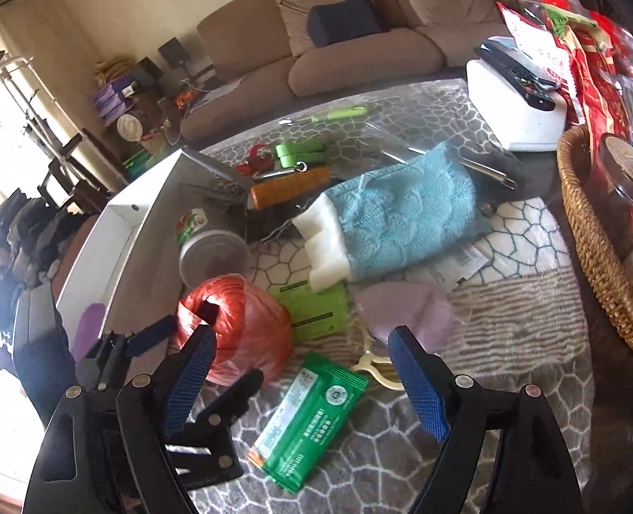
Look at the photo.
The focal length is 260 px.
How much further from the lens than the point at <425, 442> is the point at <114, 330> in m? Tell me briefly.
0.063 m, approximately.
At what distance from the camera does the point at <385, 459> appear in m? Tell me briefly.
0.157 m or so.
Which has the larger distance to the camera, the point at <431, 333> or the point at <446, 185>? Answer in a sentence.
I think the point at <446, 185>.
